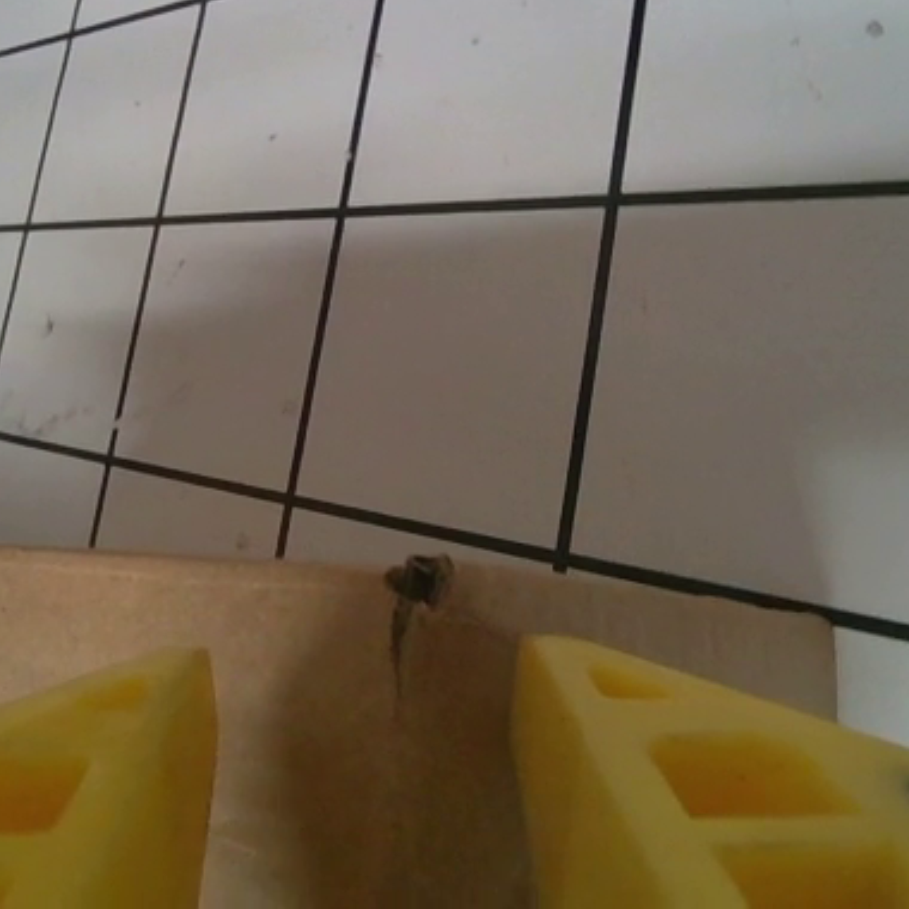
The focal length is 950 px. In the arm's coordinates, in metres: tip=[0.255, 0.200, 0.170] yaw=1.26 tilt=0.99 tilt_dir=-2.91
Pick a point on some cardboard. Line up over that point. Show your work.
Cardboard: at (369, 790)
Spot straight below the gripper: (372, 693)
Offset right in the picture ~ 0.000 m
Offset up in the picture ~ -0.009 m
Picture right, in the arm's axes = (cos(yaw), sin(yaw)) = (cos(1.26), sin(1.26)) = (0.306, 0.952)
Picture up, in the arm's axes = (-sin(yaw), cos(yaw)) = (-0.952, 0.306)
Move = offset right * picture right + offset up * picture up = 0.000 * (0.306, 0.952) + (-0.009) * (-0.952, 0.306) = (0.009, -0.003) m
Goal = tip + move = (0.255, 0.200) + (0.009, -0.003) = (0.264, 0.197) m
Length of the move = sqrt(0.009**2 + (-0.003)**2) = 0.009 m
Lined up before moving (within 0.02 m)? 0.009 < 0.02, so yes
